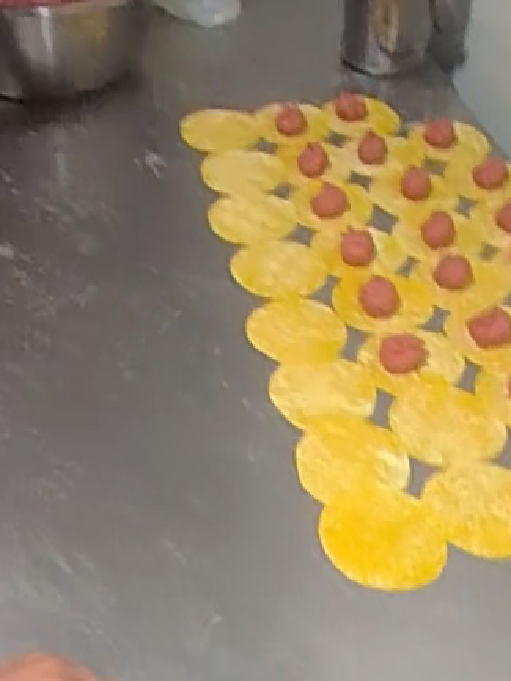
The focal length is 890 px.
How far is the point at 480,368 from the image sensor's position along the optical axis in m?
0.72

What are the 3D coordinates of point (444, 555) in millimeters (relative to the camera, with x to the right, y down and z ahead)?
(127, 145, 590)

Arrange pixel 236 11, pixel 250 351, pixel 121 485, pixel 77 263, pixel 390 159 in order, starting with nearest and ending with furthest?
pixel 121 485, pixel 250 351, pixel 77 263, pixel 390 159, pixel 236 11

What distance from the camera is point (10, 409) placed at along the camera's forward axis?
0.69 meters

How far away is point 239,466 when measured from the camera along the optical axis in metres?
0.64

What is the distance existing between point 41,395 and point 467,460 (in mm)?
334

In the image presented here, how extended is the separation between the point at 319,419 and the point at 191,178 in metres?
0.38

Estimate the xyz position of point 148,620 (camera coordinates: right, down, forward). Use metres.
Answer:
(-0.068, 0.178, 0.549)

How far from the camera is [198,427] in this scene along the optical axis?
2.200 feet

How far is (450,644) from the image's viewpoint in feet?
1.80

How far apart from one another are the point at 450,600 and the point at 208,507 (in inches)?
6.97

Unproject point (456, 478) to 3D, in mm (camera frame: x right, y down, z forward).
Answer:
(144, 99, 634)

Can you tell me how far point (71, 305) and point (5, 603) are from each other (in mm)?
310

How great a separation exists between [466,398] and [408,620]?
20.6 centimetres

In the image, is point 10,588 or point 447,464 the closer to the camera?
point 10,588

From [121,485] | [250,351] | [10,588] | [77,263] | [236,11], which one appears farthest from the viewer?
[236,11]

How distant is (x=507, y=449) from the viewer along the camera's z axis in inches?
25.85

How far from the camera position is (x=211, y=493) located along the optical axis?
0.63 m

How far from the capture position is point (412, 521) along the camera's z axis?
1.999 ft

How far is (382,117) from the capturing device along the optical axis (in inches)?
38.34

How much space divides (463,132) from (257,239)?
0.871ft

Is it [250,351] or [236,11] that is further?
[236,11]
